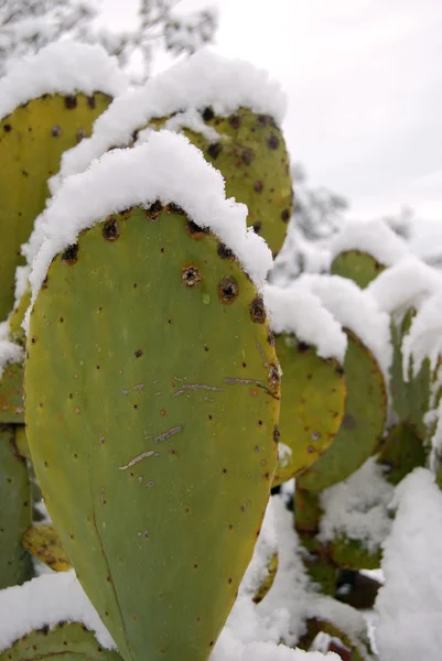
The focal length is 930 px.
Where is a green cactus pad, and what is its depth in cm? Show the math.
Location: (354, 421)
Edge pixels: (330, 486), (370, 351)
Span in the image = sqrt((370 - 330)^2 + (486 - 351)^2) = 141 px
Actual span ≈ 15.7 cm
Depth = focal length * actual span / span in the image = 930 * 15.7 / 141 = 103.6 cm
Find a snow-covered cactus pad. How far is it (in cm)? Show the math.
Location: (215, 128)
Edge pixels: (125, 95), (288, 165)
Span in the image = sqrt((288 - 125)^2 + (165 - 95)^2) = 177 px
Actual span ≈ 15.3 cm
Depth = focal length * actual span / span in the image = 930 * 15.3 / 177 = 80.4 cm
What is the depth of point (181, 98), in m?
0.79
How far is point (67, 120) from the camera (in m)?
0.87
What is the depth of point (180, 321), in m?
0.60
